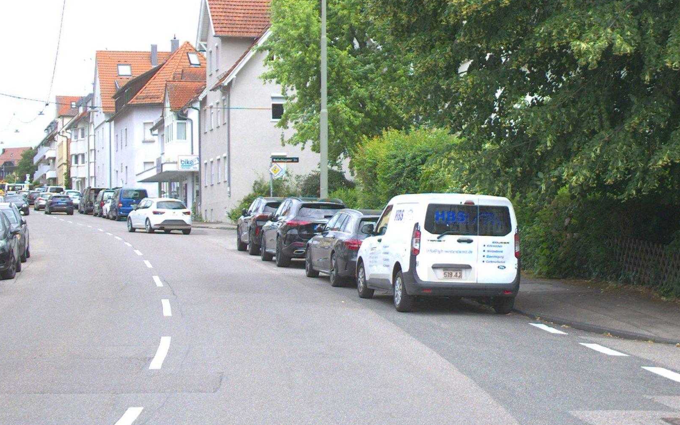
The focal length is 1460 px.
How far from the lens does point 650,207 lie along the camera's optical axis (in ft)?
81.5

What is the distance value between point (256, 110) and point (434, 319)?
175 ft

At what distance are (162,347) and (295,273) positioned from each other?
50.9ft

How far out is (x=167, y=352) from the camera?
52.0ft

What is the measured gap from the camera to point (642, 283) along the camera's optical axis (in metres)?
24.5

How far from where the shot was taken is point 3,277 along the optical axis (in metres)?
25.5

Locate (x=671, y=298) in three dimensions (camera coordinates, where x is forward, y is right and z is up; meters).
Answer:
(23.12, 5.28, -1.37)

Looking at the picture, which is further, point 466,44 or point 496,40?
point 466,44

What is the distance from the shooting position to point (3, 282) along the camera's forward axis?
2541 cm

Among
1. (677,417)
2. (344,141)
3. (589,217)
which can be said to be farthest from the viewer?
(344,141)

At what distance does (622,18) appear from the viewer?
20.3 meters

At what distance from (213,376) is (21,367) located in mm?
2151

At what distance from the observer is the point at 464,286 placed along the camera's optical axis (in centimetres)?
2124

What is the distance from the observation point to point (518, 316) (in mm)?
21890

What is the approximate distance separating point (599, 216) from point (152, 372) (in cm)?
1382

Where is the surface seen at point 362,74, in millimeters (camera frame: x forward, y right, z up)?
(57071, 888, 5381)

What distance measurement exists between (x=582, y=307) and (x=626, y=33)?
4669 millimetres

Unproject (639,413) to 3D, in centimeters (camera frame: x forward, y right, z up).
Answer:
(1166, 241, -160)

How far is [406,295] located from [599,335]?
3.35 m

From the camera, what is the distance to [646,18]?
20.6 meters

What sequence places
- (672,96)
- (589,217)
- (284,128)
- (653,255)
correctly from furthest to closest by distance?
1. (284,128)
2. (589,217)
3. (653,255)
4. (672,96)

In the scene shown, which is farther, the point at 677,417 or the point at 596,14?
the point at 596,14

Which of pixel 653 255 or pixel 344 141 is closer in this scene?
pixel 653 255
